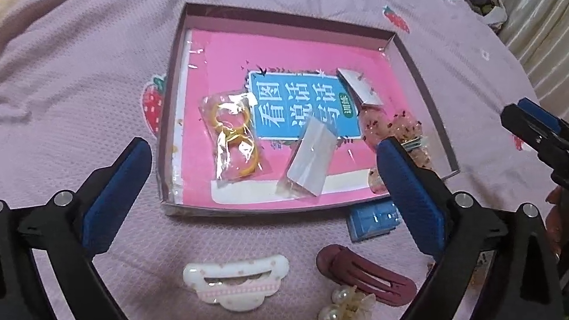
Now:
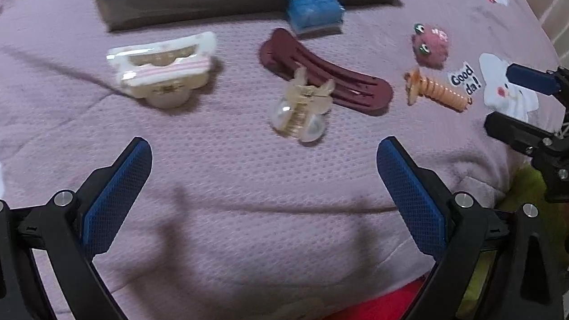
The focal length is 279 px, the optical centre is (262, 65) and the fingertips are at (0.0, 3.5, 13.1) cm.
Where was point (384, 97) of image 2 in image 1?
[409, 295]
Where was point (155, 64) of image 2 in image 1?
[228, 283]
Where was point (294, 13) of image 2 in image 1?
[356, 224]
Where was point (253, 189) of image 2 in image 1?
out of view
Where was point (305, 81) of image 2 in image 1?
[354, 292]
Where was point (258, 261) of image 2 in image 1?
out of view
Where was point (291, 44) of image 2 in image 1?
[348, 259]
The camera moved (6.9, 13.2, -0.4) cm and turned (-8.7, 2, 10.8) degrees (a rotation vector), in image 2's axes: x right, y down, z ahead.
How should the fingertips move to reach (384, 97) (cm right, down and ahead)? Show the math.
In image 1: (409, 295)
Lens distortion: too large to triangulate
Estimated depth ≈ 19.9 cm
Right of the camera ≈ 9.5 cm
Down from the camera ≈ 2.4 cm
From the fingertips = (right, down, depth) - fingertips = (9.5, 2.4, 19.9) - (0.0, 3.5, 13.1) = (9.5, -1.1, 6.8) cm
Between the fingers? no
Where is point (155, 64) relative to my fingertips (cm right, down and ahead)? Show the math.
In image 1: (228, 283)
Lens distortion: too large to triangulate
Estimated depth ≈ 17.4 cm
Right of the camera ≈ -7.0 cm
Down from the camera ≈ -0.1 cm
From the fingertips = (right, down, depth) - fingertips = (-7.0, -0.1, 17.4) - (0.0, 3.5, 13.1) = (-7.0, -3.6, 4.3) cm
Between the fingers? no
